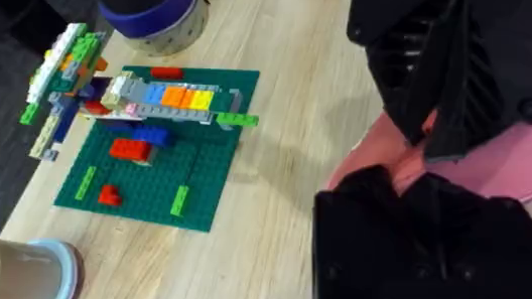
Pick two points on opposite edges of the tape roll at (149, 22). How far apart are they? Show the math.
Real span ≈ 8.6 cm
Opposite edges: (110, 23), (192, 0)
Span in pixels = sqrt((192 - 110)^2 + (23 - 0)^2) = 85 px
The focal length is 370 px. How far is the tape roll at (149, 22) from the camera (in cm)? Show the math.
Depth = focal length * real span / span in pixels = 370 * 8.6 / 85 = 37.4 cm
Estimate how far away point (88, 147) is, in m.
0.357
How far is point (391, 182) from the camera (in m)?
0.181
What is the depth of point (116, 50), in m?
0.419
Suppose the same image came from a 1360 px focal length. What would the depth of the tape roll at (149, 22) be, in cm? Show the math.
Depth = focal length * real span / span in pixels = 1360 * 8.6 / 85 = 137.6 cm
